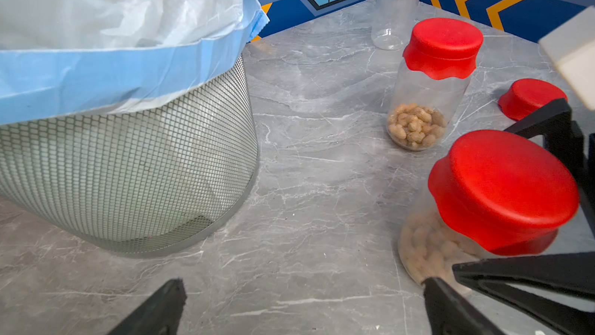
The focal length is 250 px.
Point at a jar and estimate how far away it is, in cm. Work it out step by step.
Position in the image: (437, 68)
Endpoints: (398, 69), (462, 96)
Size in pixels = sqrt((462 - 398)^2 + (96 - 69)^2) = 69 px
Physical size ≈ 7.1 cm
Distance from the camera = focal length * physical size / size in pixels = 250 * 7.1 / 69 = 25.7 cm
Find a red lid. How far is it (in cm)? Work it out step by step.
Position in the image: (504, 190)
Endpoints: (474, 240), (533, 142)
Size in pixels = sqrt((533 - 474)^2 + (240 - 142)^2) = 114 px
Physical size ≈ 7.0 cm
Distance from the camera = focal length * physical size / size in pixels = 250 * 7.0 / 114 = 15.4 cm
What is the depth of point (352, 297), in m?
0.224
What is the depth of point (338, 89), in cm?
41.9
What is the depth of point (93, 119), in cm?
13.2
